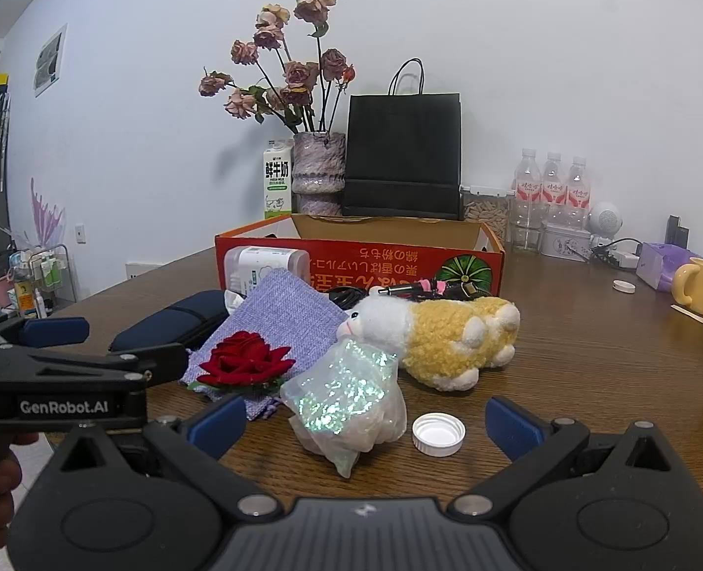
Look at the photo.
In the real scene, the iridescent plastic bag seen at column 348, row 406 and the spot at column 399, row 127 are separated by 72.2cm, point to point.
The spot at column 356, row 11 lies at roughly 78.4cm from the camera.
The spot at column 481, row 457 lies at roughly 18.0cm from the camera.
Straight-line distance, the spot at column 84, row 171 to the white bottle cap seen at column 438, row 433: 178.7cm.
